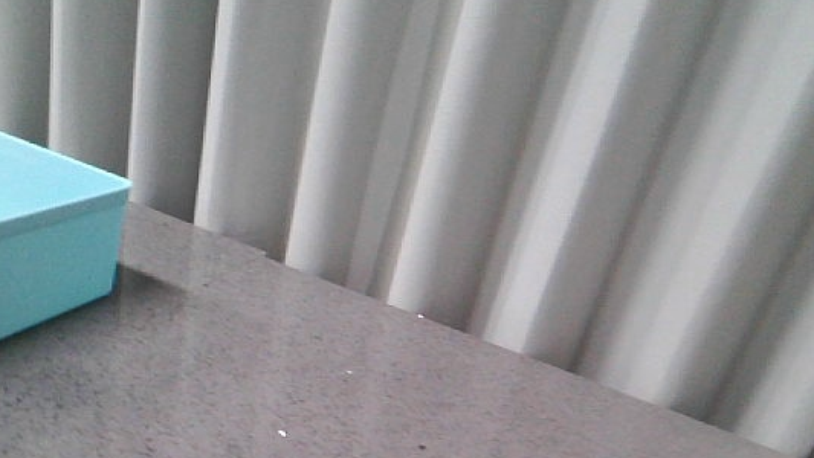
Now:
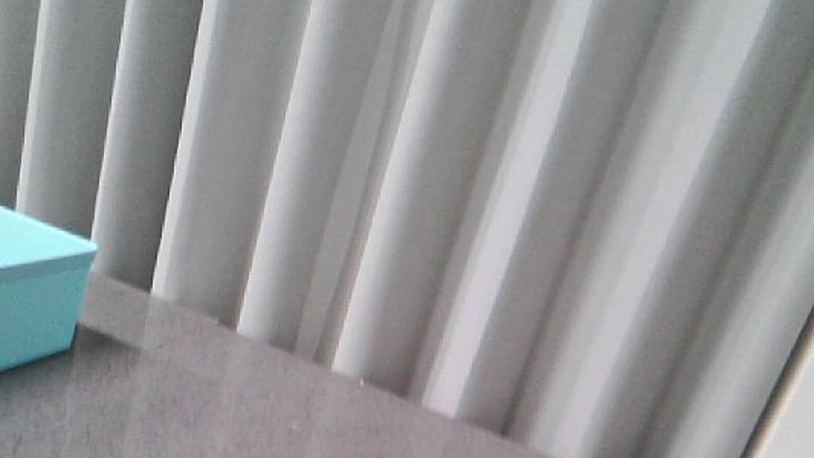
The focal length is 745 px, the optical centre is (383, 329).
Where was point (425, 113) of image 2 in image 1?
[486, 11]
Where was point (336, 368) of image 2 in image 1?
[393, 302]
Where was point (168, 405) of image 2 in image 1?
[215, 354]
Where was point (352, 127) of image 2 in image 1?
[402, 31]
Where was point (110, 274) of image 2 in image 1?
[150, 204]
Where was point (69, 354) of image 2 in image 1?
[110, 300]
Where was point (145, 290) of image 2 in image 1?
[188, 222]
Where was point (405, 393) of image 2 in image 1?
[467, 327]
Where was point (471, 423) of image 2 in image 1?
[540, 360]
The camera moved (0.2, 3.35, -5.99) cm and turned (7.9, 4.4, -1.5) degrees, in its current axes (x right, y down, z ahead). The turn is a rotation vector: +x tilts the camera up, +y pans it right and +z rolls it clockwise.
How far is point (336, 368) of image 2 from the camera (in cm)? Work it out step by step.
In image 1: (393, 302)
Lens distortion: small
Without the rotation = (393, 302) rotated by (-7.9, -4.4, 1.5) degrees = (335, 405)
Parallax in y = 405 − 368 = 37 px
Pixels from centre = 405 − 329 = 76 px
Depth = (focal length × move down − pixels from centre × move ahead) ÷ parallax = (745 × 3.35 − 76 × (-5.99)) ÷ 37 = (2495.75 − (-455.24)) ÷ 37 = 2950.99 ÷ 37 = 79.8 cm
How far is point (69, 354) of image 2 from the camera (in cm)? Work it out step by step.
In image 1: (110, 300)
Lens distortion: small
Without the rotation = (110, 300) rotated by (-7.9, -4.4, 1.5) degrees = (41, 396)
Parallax in y = 396 − 354 = 42 px
Pixels from centre = 396 − 329 = 67 px
Depth = (focal length × move down − pixels from centre × move ahead) ÷ parallax = (745 × 3.35 − 67 × (-5.99)) ÷ 42 = (2495.75 − (-401.33)) ÷ 42 = 2897.08 ÷ 42 = 69.0 cm
